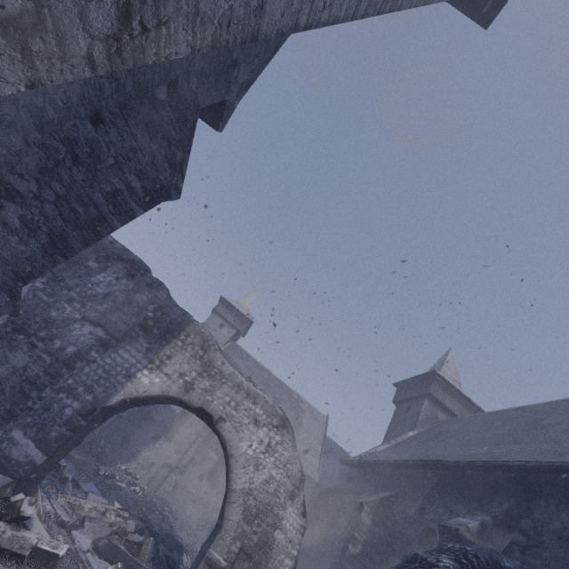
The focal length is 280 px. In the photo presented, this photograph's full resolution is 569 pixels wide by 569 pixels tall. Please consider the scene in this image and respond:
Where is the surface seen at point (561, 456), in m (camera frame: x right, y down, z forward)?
(7.23, 4.49, 7.43)

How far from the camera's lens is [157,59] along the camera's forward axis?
1466 mm

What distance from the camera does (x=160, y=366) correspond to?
567cm

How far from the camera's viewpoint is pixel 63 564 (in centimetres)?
396

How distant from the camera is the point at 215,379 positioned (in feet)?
19.1

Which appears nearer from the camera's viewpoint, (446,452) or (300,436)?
(446,452)

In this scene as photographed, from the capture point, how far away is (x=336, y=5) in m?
2.47

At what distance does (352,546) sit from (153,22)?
44.7 ft

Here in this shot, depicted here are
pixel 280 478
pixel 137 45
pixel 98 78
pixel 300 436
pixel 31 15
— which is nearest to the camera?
pixel 31 15

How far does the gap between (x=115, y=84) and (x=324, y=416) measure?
30328 millimetres

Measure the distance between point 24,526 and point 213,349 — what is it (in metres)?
3.65

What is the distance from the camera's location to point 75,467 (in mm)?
10664

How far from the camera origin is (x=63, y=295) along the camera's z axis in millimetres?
5906

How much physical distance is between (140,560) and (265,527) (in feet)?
12.6

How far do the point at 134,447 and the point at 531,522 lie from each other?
21.2 meters

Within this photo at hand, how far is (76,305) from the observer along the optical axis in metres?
5.89

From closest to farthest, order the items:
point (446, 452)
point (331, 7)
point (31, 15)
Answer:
point (31, 15) → point (331, 7) → point (446, 452)

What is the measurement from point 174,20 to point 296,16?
3.90 feet

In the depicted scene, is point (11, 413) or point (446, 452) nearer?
point (11, 413)

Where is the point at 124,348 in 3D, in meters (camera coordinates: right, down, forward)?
(-3.20, 1.28, 5.71)

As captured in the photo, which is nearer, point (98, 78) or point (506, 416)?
point (98, 78)

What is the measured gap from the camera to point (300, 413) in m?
26.9

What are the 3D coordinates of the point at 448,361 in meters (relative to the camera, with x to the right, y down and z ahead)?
(12.77, 5.99, 22.16)
